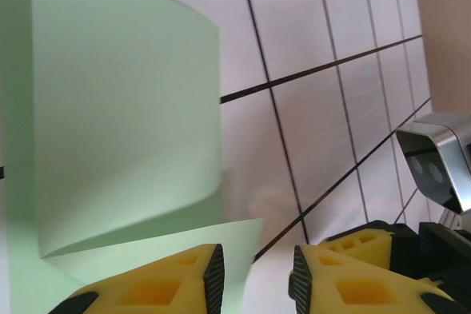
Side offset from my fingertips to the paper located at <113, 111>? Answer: 6.4 cm to the left
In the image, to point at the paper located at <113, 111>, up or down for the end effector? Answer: up
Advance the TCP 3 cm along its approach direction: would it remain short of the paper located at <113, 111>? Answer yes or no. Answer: yes
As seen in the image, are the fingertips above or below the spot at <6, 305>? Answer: above
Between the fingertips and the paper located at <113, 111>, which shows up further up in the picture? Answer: the paper located at <113, 111>
